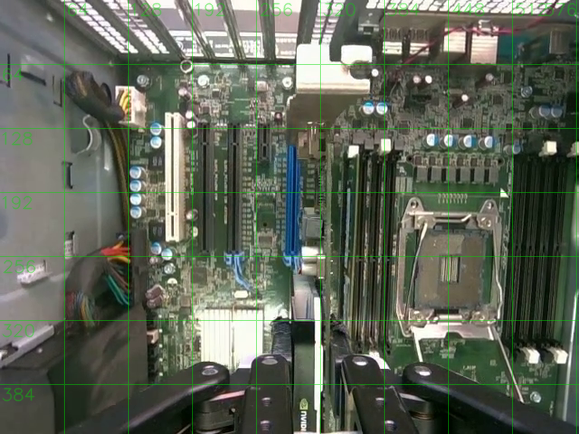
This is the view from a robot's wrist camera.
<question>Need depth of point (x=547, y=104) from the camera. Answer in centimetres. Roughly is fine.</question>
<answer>roughly 25 centimetres</answer>
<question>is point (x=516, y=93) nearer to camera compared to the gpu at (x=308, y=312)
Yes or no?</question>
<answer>no</answer>
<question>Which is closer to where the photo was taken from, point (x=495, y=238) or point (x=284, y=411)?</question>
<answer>point (x=284, y=411)</answer>
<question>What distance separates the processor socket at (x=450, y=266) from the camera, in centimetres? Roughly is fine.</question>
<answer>roughly 26 centimetres</answer>
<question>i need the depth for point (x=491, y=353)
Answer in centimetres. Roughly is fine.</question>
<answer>roughly 27 centimetres</answer>
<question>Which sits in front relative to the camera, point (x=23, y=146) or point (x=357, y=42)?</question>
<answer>point (x=23, y=146)</answer>
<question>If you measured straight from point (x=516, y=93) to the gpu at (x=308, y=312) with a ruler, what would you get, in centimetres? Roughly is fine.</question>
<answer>roughly 23 centimetres</answer>
